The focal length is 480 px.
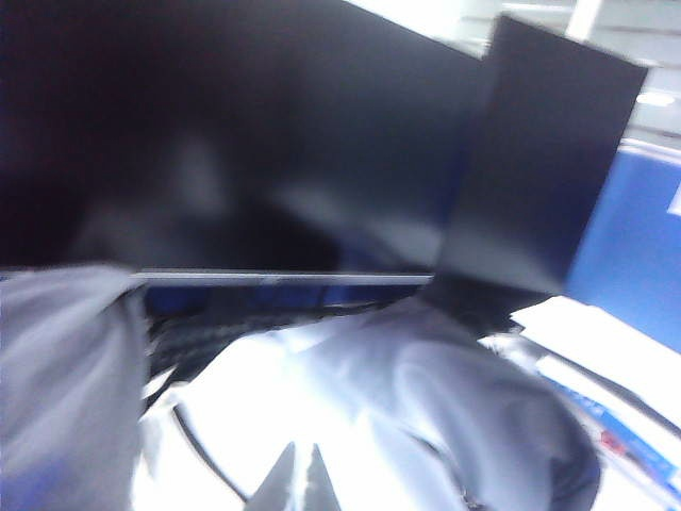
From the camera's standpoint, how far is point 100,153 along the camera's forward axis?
0.47 metres

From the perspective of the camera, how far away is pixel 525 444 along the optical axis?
470mm

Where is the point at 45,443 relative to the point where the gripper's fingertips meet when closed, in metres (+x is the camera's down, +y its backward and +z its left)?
(0.062, -0.164, 0.154)

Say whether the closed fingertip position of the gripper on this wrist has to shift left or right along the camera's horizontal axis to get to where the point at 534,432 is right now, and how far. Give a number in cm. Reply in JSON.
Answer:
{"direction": "right", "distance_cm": 19.4}

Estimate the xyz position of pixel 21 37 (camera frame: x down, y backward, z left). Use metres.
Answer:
(-0.182, -0.400, 0.272)

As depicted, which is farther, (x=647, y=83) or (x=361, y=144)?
(x=647, y=83)

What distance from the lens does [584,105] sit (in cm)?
82.2

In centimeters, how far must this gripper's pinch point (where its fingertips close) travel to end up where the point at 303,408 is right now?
40.6

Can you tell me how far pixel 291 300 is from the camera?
736 mm

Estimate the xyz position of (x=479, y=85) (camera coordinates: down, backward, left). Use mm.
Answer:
(-251, -711, -190)

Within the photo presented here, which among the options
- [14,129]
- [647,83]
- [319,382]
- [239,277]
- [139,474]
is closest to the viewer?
[139,474]

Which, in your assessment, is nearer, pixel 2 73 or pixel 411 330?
pixel 2 73

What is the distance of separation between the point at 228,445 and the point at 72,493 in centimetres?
14.5

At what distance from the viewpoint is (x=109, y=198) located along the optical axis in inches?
19.54

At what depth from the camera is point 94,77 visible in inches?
17.34

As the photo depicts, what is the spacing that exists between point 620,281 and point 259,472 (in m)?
0.81

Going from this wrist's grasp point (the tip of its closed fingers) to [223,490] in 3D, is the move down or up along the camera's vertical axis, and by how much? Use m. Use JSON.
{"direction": "down", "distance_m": 0.134}

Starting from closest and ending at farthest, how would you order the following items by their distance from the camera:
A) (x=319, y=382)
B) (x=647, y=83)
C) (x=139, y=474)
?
(x=139, y=474) < (x=319, y=382) < (x=647, y=83)

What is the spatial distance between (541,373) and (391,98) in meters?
0.49

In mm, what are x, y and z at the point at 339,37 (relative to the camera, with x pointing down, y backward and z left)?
(-249, -551, 11)

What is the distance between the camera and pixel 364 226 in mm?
701

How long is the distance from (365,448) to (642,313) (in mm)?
700

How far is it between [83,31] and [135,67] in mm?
49

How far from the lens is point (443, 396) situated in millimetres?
488

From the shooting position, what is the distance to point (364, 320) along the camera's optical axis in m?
0.62

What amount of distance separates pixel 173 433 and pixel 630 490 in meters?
0.59

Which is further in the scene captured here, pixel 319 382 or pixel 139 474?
pixel 319 382
